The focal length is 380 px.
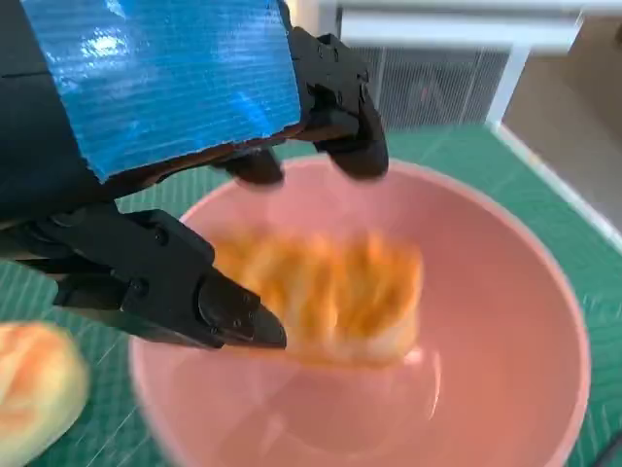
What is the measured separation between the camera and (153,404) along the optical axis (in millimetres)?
142

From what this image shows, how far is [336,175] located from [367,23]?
2.296 feet

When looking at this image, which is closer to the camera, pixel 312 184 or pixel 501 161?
pixel 312 184

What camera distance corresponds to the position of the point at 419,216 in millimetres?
260

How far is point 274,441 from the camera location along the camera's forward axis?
20.7cm

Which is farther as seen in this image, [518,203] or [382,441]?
[518,203]

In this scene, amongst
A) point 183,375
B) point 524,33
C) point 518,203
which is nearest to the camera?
point 183,375

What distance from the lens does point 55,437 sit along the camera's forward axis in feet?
0.665

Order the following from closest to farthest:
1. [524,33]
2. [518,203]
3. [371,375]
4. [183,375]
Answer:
1. [183,375]
2. [371,375]
3. [518,203]
4. [524,33]

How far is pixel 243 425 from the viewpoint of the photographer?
0.655 ft

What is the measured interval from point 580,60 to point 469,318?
316.9 cm

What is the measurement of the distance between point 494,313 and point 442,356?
4.5 centimetres

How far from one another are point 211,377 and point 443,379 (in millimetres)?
142

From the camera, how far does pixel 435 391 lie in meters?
0.234

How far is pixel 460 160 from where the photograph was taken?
0.421 metres

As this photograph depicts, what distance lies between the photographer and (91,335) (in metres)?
0.256

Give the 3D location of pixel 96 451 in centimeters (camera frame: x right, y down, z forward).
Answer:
(-11.7, 11.8, 20.7)

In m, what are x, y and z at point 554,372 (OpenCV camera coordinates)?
(0.114, 0.064, 0.177)

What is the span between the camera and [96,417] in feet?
0.718

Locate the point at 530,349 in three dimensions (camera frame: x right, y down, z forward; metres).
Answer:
(0.115, 0.059, 0.197)

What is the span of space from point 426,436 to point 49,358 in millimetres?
211

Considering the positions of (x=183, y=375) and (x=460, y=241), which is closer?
(x=183, y=375)
